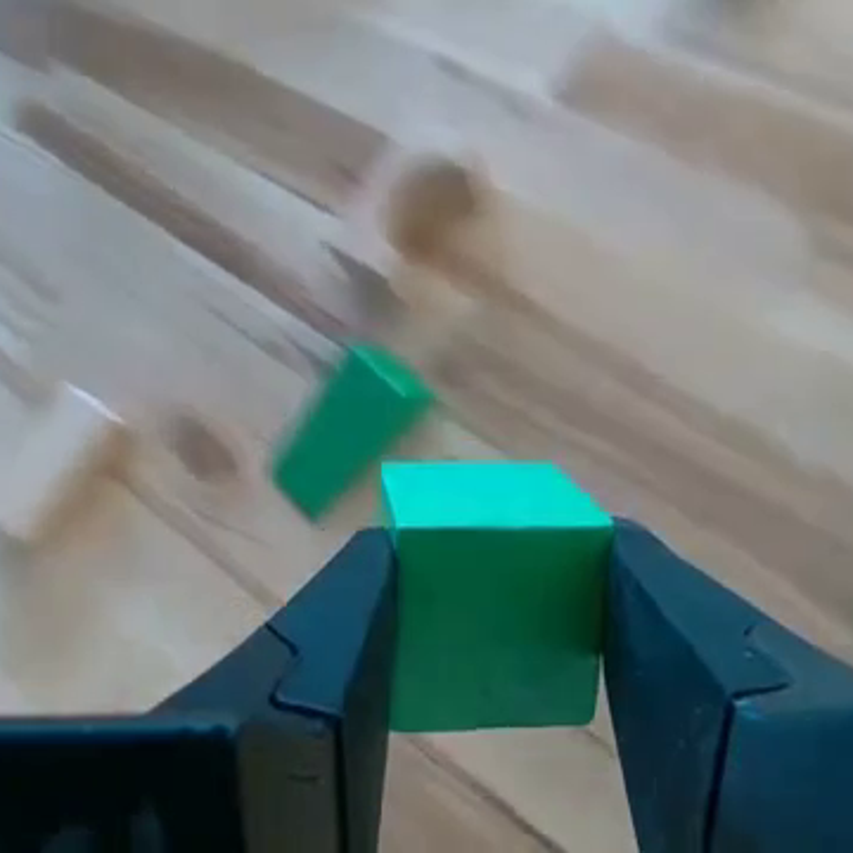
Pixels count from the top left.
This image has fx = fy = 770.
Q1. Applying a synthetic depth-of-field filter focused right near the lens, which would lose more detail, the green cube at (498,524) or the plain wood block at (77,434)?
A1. The plain wood block

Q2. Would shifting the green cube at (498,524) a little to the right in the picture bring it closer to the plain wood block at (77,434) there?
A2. No

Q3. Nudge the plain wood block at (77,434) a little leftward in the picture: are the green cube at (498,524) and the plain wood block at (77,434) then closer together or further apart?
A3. Further apart

